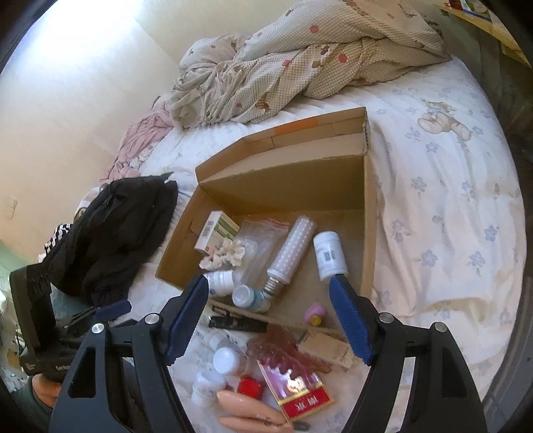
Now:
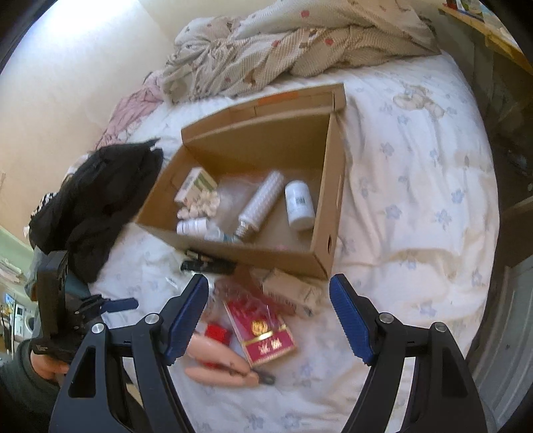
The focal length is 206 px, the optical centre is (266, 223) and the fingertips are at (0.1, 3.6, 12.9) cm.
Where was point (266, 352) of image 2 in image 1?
[303, 409]
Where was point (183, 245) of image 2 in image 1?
[209, 301]
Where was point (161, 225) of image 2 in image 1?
[182, 279]
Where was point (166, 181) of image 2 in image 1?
[184, 227]
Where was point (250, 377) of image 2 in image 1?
[285, 427]
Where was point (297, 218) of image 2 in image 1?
[328, 275]
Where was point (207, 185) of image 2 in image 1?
[228, 229]
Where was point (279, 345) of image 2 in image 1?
[316, 402]
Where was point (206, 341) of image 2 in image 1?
[240, 397]
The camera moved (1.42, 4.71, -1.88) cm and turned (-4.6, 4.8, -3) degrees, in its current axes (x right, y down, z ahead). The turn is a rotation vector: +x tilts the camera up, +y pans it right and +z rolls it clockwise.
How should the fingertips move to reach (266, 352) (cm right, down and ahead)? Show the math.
Same point in image 1: (303, 409)
Lens distortion: too large to triangulate
Depth by eye ≈ 18.5 cm
Right of the camera ≈ 0.0 cm
Down from the camera ≈ 13.6 cm
Offset = (right, down, depth) − fingertips = (0.0, 13.6, 18.5) − (0.1, 3.6, 12.9) = (-0.1, 10.0, 5.6) cm
Between the fingers? no
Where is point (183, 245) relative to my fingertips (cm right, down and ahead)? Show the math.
Same point in image 1: (209, 301)
Lens distortion: too large to triangulate
Depth by eye ≈ 27.7 cm
Right of the camera ≈ -11.9 cm
Down from the camera ≈ 3.2 cm
Offset = (right, down, depth) − fingertips = (-11.9, 3.2, 27.7) − (0.1, 3.6, 12.9) = (-12.0, -0.4, 14.8) cm
Between the fingers? no
